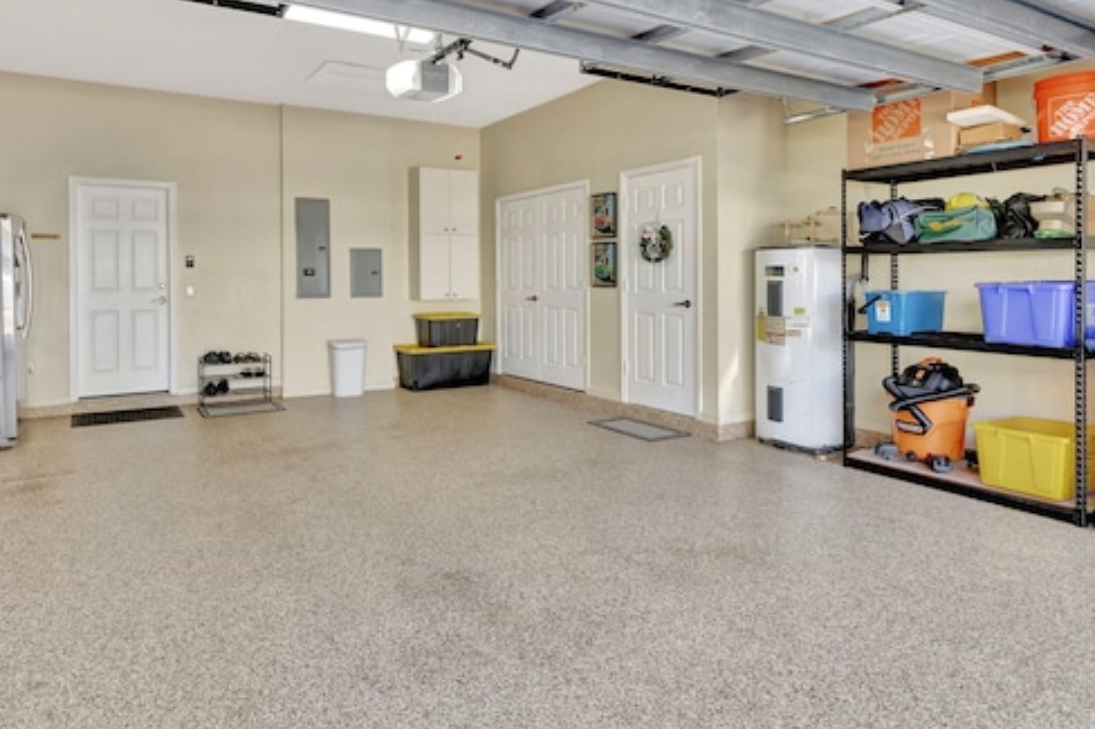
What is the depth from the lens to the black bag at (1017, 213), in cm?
409.0
